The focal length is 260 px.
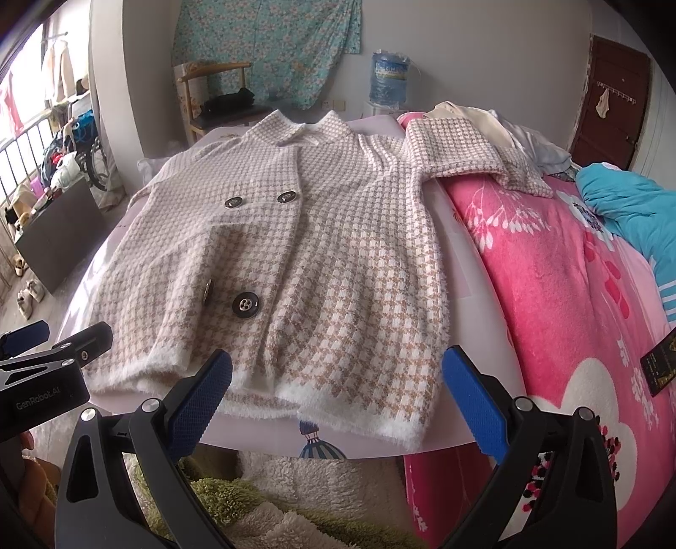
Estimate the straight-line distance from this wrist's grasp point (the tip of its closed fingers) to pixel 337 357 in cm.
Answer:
7.7

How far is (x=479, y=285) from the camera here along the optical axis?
26.2 centimetres

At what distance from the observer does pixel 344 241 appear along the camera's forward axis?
30.6 centimetres

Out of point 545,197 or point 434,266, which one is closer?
point 434,266

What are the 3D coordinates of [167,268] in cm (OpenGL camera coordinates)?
(-19.1, 1.2, -25.2)

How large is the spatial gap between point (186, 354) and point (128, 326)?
97 mm

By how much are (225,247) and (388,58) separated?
1684 mm

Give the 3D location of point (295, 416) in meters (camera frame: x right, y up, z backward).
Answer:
(-0.031, -0.107, -0.182)

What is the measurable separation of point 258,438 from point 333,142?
0.55 metres

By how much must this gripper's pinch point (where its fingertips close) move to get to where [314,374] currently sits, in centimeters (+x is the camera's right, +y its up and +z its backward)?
(-1.7, -3.8, -6.5)

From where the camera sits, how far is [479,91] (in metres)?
1.44

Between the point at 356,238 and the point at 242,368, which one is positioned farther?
the point at 356,238

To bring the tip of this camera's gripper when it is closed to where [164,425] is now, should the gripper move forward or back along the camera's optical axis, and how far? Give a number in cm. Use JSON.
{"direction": "back", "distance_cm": 7.2}

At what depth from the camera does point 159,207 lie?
0.35 metres

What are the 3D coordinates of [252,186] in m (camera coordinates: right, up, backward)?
(-0.129, 0.145, -0.376)

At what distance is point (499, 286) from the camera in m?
0.28

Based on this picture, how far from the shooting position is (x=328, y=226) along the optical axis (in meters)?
0.32

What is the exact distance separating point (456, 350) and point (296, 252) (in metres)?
0.22

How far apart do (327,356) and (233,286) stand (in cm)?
11.8

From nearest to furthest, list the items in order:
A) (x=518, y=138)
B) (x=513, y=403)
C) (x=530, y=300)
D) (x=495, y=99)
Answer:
(x=513, y=403) < (x=530, y=300) < (x=518, y=138) < (x=495, y=99)

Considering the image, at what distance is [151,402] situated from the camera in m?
0.06

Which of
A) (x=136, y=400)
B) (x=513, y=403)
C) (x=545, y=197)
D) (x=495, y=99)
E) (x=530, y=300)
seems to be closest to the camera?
(x=513, y=403)

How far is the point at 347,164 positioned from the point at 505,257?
12.60 inches

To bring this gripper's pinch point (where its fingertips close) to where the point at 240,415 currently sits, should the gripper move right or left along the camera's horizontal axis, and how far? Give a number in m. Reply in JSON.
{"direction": "left", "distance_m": 0.079}

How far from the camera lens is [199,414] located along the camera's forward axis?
0.240ft

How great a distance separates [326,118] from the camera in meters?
0.56

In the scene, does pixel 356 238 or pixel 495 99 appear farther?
pixel 495 99
